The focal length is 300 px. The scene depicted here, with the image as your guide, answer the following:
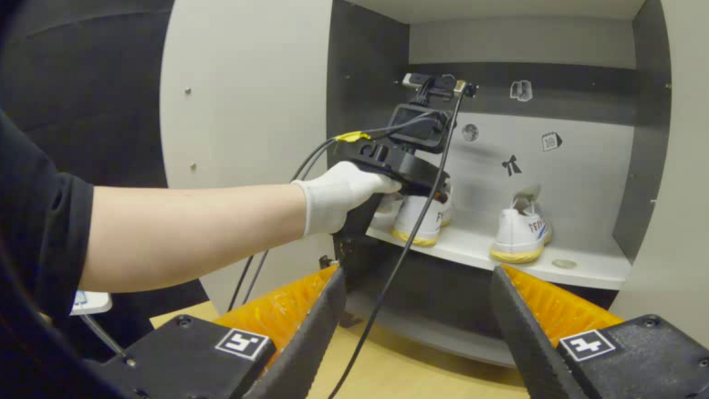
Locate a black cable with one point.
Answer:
[369, 326]

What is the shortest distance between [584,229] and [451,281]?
1.035ft

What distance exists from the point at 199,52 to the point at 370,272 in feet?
1.867

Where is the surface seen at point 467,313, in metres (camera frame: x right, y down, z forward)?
(0.200, 0.256, 0.490)

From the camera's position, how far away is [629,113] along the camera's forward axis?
1.059 ft

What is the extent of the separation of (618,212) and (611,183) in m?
0.070

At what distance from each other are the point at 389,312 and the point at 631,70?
2.273 ft

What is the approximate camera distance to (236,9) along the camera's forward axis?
0.281m

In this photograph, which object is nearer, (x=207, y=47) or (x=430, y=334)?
(x=207, y=47)

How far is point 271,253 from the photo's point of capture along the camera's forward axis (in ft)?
1.415

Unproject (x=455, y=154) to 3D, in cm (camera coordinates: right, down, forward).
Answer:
(21.9, -10.8, 59.6)

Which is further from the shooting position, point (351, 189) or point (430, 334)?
point (430, 334)

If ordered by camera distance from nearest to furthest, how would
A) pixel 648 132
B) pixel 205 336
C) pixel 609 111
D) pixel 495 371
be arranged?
pixel 205 336, pixel 648 132, pixel 609 111, pixel 495 371

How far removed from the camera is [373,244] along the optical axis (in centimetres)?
62.8

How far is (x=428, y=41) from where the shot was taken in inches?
21.11

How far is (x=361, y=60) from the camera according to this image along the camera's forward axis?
475mm

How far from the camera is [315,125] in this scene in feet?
1.436

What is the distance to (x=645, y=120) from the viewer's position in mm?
253
